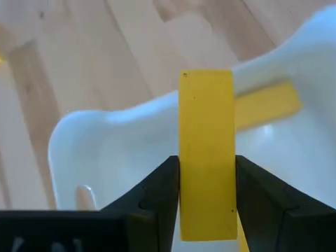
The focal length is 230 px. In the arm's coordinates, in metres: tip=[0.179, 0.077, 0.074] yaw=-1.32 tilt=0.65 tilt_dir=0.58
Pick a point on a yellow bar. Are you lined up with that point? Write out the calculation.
Yellow bar: at (206, 150)
Where the gripper would land if lowered vertically: (205, 165)
Gap right in the image ≈ 0.003 m
Gap up in the image ≈ 0.005 m
Image right, in the arm's axes = (cos(yaw), sin(yaw)) = (cos(-1.32), sin(-1.32)) = (0.248, -0.969)
Image up, in the arm's axes = (-sin(yaw), cos(yaw)) = (0.969, 0.248)
Move = gap right × image right + gap up × image up = 0.003 × (0.248, -0.969) + 0.005 × (0.969, 0.248) = (0.006, -0.002) m
Target = tip + move = (0.179, 0.077) + (0.006, -0.002) = (0.185, 0.075) m
Distance to move = √(0.006² + (-0.002)²) = 0.006 m
Lined up (within 0.02 m)? 0.006 < 0.02, so yes
